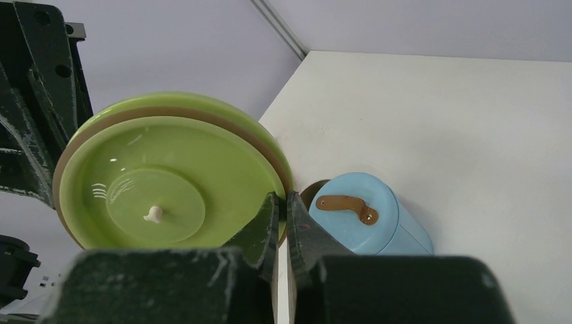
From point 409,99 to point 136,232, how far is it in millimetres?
547

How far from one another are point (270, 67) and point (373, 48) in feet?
1.05

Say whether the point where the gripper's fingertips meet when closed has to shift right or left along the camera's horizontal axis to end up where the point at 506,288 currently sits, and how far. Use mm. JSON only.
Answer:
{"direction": "right", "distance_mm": 258}

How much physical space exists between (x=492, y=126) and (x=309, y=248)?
0.48m

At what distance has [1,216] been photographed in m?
0.67

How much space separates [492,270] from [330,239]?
1.226 ft

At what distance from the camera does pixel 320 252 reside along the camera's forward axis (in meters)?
0.07

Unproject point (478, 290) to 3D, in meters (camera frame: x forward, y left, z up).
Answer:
(0.031, -0.021, -0.013)

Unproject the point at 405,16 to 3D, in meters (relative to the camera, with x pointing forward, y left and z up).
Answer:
(0.540, -0.223, 0.277)

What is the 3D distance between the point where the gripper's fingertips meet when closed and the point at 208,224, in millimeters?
42

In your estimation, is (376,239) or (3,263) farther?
(3,263)

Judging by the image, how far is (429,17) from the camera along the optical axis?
1.664 feet

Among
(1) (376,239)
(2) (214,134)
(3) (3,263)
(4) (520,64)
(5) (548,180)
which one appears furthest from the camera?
(4) (520,64)

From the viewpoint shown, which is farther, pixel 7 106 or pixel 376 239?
pixel 376 239

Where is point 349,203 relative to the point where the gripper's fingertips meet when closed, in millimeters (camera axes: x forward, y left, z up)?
(168, -69, -25)

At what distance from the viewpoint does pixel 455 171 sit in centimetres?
44.0

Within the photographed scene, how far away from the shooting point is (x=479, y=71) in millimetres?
499

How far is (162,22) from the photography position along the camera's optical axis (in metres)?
0.70

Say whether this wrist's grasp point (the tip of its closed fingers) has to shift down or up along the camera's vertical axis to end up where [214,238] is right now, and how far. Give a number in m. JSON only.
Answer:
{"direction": "down", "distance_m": 0.022}

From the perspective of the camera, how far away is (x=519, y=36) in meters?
0.43

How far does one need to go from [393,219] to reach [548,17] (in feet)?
1.17

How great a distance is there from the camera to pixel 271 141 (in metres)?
0.13

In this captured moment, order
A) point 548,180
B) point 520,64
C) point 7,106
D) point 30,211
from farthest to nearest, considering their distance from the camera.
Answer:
point 30,211
point 520,64
point 548,180
point 7,106

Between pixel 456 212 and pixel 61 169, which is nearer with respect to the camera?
pixel 61 169

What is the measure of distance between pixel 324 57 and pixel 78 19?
0.60m

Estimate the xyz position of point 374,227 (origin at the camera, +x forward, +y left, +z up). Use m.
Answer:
(0.302, -0.091, -0.066)

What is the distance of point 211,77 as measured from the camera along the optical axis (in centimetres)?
80.3
